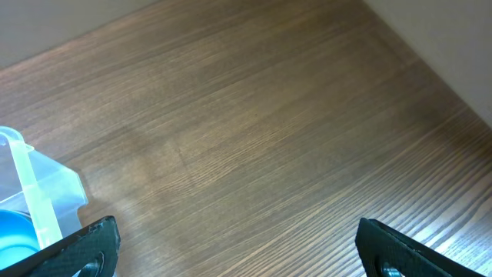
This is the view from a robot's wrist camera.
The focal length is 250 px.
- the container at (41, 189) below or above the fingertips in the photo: above
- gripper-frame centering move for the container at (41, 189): left 223 mm, down 94 mm
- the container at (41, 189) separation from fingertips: 284 mm
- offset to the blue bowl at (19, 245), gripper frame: left 292 mm, down 189 mm, forward 160 mm
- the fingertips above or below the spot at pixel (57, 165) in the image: below
